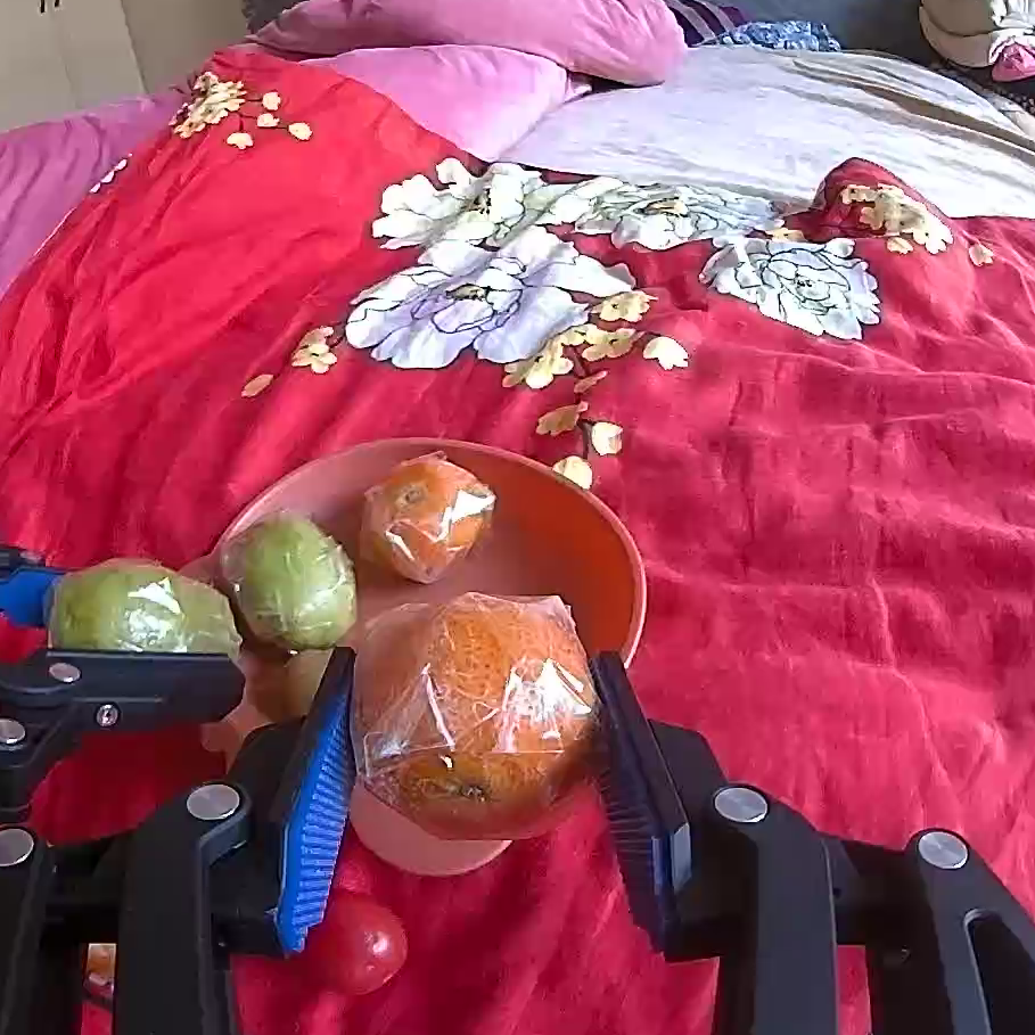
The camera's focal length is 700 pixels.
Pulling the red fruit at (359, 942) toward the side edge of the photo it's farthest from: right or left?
Right.

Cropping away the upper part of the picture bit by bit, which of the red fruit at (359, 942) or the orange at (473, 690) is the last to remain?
The red fruit.

